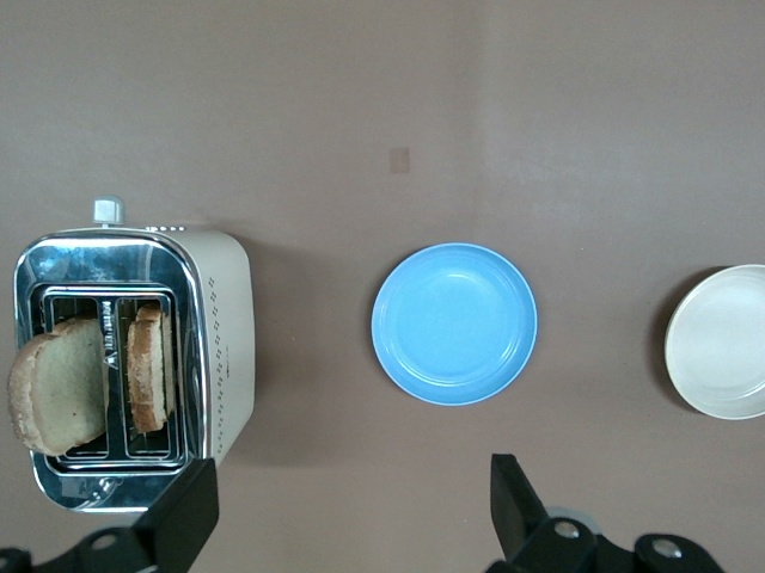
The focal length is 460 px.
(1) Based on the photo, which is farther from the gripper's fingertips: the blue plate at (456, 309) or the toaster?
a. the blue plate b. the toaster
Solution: a
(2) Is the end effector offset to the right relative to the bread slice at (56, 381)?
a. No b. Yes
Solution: b
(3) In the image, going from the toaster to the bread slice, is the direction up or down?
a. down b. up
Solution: a
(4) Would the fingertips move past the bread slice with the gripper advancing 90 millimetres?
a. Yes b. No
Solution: b
